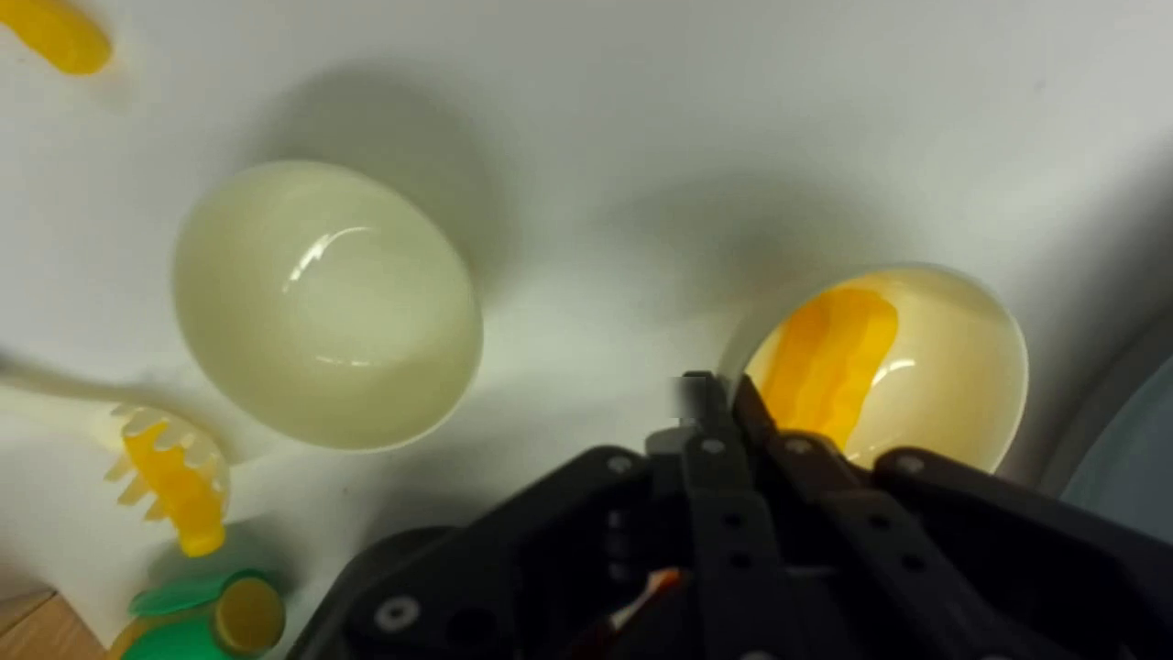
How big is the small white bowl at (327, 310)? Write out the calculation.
Physical size: about 8.5 cm
Edge pixels: (194, 211), (458, 400)
Size in the image = sqrt((458 - 194)^2 + (400 - 211)^2) = 325 px
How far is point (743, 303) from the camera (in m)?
0.20
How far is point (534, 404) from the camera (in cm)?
22.5
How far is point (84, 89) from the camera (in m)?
0.19
